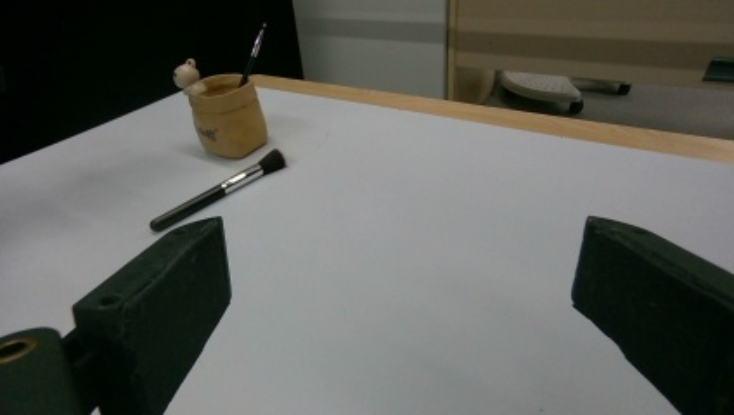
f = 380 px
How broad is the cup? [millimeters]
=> 75 mm
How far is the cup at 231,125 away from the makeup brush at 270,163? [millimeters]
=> 66 mm
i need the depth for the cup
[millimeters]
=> 411 mm
